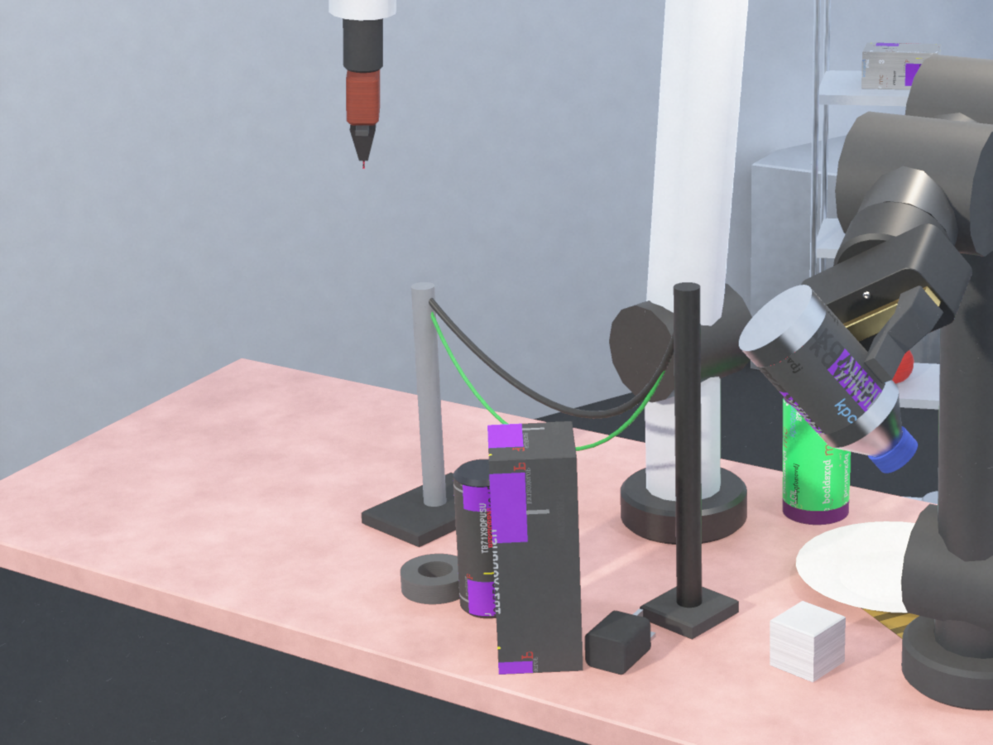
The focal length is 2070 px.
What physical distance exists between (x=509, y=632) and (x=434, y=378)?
331 millimetres

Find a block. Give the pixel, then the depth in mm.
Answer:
(807, 641), 1683 mm

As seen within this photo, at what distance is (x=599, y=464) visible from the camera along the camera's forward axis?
6.944 feet

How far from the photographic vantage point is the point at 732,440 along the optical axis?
4265mm

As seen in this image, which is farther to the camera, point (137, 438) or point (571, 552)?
point (137, 438)

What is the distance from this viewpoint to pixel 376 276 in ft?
13.472

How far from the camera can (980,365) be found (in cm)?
154.6

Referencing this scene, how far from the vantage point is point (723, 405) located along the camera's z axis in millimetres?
4445

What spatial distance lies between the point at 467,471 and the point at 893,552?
0.412 meters

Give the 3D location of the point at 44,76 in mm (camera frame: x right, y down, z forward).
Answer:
(-795, -520, 3631)

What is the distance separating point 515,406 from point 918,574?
2760 mm

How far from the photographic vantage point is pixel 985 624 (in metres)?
1.628

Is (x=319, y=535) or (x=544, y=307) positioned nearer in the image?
(x=319, y=535)

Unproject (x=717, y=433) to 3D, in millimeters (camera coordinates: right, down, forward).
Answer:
(207, 57, 1939)

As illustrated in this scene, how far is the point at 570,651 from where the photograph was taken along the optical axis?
1.719 m

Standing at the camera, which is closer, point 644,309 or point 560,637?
point 560,637

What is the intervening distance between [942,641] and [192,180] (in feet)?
7.972

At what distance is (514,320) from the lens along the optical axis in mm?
4313
